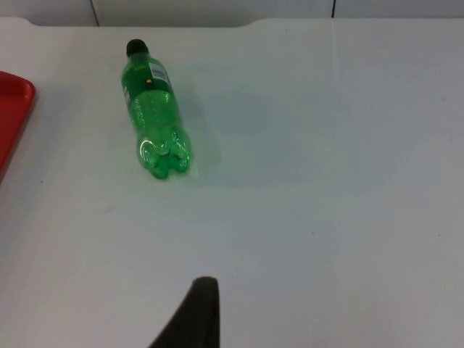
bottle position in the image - (154, 132)
